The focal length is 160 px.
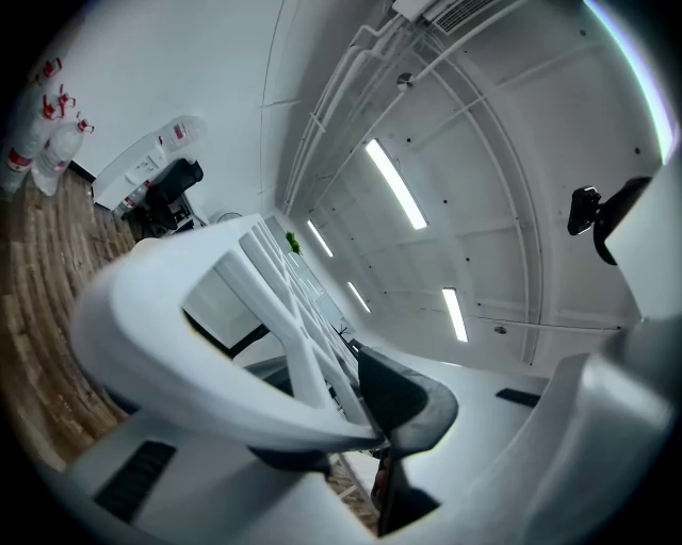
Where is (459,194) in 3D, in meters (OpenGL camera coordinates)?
(1.658, 1.086, -1.834)

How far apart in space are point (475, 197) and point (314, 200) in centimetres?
396.0

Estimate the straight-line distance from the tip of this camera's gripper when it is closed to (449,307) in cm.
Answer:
264.0

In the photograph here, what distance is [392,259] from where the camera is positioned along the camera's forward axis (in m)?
3.863

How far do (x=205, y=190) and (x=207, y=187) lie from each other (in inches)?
2.07

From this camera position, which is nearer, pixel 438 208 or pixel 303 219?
pixel 438 208

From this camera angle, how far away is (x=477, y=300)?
100.82 inches

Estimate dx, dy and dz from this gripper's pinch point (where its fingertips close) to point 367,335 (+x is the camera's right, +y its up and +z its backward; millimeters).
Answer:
(874, -2174, -5177)

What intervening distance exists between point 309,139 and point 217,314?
2699 millimetres

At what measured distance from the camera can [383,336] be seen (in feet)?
16.728

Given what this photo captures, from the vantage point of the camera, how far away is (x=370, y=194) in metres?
3.088

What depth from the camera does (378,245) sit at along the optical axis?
12.882 ft

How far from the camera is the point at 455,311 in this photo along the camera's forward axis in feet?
6.825

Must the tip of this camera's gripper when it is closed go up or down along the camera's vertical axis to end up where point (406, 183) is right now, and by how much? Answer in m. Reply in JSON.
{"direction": "up", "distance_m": 1.043}

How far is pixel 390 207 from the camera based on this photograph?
115.02 inches

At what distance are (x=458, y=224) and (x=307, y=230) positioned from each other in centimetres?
416.7

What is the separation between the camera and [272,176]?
10.170ft

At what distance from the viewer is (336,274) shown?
539.1 cm

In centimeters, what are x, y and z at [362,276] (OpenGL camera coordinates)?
(71.0, -16.1, -531.3)

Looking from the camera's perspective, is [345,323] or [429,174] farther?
[345,323]

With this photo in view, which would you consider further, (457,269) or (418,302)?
(418,302)

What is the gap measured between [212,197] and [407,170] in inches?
134.54

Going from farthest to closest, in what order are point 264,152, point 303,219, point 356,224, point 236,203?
point 303,219 > point 356,224 > point 236,203 > point 264,152

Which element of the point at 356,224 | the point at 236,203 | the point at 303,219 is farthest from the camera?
the point at 303,219

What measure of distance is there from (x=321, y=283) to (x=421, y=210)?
3.945 meters

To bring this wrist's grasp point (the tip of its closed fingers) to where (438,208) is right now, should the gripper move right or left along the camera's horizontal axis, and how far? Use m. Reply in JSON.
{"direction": "right", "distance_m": 1.521}

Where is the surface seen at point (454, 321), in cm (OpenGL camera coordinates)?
(180.8, -81.3, -221.0)
